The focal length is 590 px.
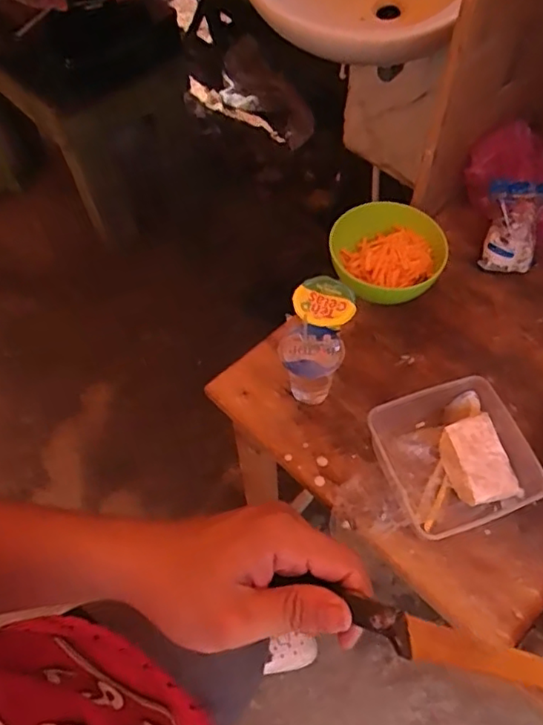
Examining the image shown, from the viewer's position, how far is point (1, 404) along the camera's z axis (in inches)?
64.93

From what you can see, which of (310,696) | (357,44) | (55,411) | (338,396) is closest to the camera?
(338,396)

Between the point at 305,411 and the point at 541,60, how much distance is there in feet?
1.857

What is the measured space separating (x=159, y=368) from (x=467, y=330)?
1.021m

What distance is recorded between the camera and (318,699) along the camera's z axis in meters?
1.253

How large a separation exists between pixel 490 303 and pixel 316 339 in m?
0.274

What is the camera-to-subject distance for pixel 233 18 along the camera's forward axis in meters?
1.946

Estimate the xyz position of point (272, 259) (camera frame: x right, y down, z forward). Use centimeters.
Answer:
(1.0, -33.5, 193.8)

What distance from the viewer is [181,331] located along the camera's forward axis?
5.304 ft

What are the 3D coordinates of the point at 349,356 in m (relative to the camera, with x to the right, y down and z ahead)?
(0.101, -0.008, 0.740)

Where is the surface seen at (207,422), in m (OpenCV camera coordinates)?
(-0.170, 0.164, 1.645)

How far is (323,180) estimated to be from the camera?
73.78 inches

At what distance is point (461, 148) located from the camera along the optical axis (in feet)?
2.518

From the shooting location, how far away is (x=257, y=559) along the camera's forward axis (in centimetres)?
30.0

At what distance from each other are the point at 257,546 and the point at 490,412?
1.497 feet

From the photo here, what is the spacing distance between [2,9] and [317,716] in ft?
5.345

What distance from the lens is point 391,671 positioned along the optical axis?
4.073 ft

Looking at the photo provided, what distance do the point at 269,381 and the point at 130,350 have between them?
0.949 meters

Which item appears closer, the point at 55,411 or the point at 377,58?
the point at 377,58

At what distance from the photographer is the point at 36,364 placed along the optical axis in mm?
1660

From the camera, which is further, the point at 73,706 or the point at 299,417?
the point at 299,417

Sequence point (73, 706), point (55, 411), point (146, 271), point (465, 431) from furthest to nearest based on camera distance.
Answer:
point (146, 271)
point (55, 411)
point (465, 431)
point (73, 706)
